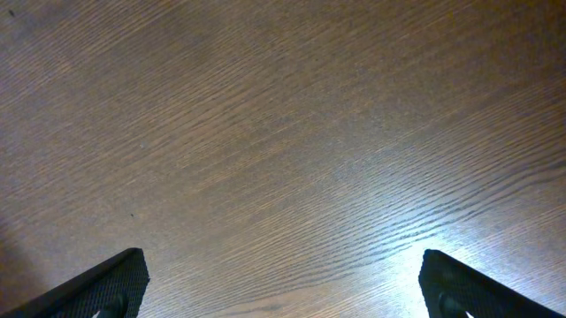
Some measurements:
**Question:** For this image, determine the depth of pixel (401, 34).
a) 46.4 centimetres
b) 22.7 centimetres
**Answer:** b) 22.7 centimetres

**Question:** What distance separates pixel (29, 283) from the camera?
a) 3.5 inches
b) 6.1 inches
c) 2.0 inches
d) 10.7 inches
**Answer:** d) 10.7 inches

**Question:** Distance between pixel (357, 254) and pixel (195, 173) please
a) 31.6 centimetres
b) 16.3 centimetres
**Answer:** b) 16.3 centimetres

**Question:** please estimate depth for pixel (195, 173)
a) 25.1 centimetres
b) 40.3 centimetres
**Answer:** a) 25.1 centimetres

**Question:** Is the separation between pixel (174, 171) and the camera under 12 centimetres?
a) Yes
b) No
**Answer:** b) No

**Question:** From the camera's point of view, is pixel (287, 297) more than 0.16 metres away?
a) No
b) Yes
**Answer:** b) Yes

